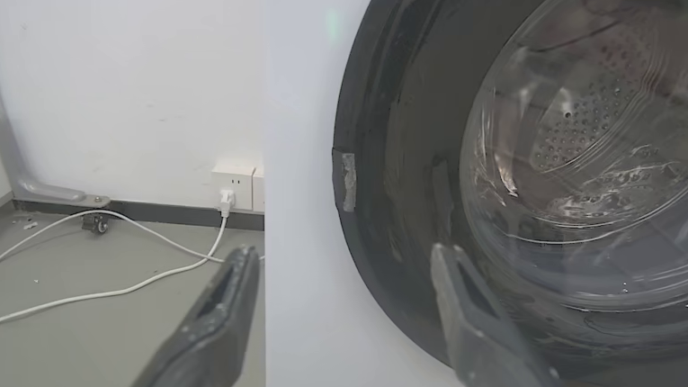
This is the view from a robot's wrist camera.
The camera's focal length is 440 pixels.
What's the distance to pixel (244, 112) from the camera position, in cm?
~100.2 centimeters.
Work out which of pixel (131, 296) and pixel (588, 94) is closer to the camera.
Pixel (588, 94).
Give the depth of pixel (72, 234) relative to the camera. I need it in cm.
~105.8 centimeters.
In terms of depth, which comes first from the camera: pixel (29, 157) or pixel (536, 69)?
Pixel (536, 69).
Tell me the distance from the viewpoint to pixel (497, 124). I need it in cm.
~36.4 centimeters.
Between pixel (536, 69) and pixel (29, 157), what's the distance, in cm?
~113.9 centimeters.
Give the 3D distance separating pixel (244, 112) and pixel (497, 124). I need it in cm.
~73.7 centimeters.
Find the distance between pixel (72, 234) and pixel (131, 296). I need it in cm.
~30.6 centimeters.
